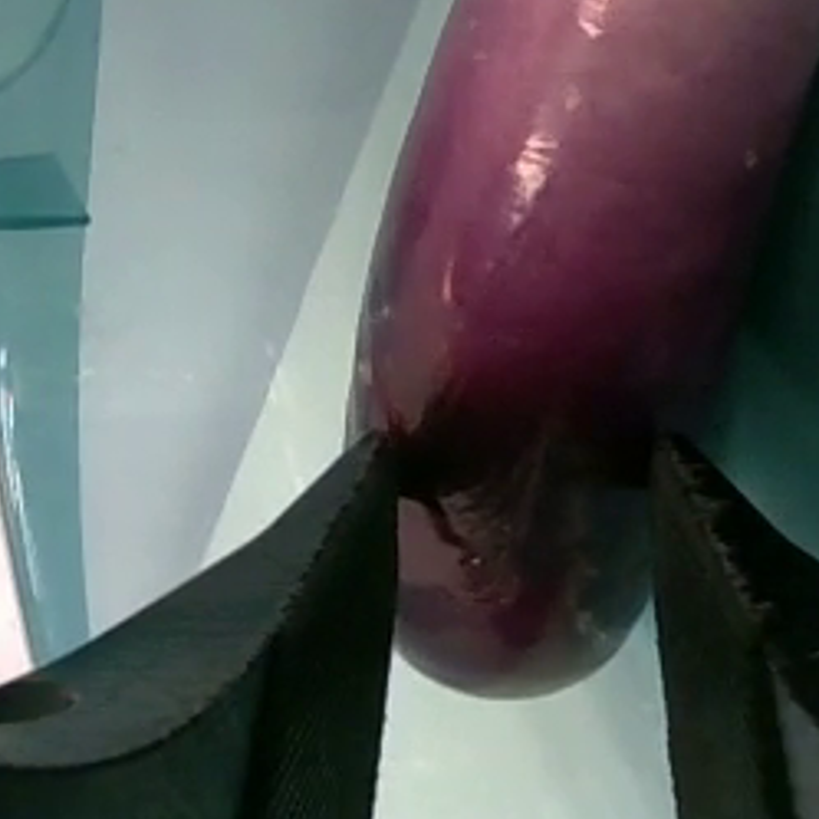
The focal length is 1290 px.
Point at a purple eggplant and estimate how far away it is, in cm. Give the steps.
Position in the image: (633, 37)
Edges: (440, 48), (776, 162)
Apparent size = √((776 − 440)² + (162 − 48)²) = 355 px
Actual size ≈ 3.6 cm
Distance from the camera = focal length × actual size ÷ apparent size = 1290 × 3.6 ÷ 355 = 13.1 cm
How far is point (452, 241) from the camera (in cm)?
13.2
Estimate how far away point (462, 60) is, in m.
0.129
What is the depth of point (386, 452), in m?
0.141
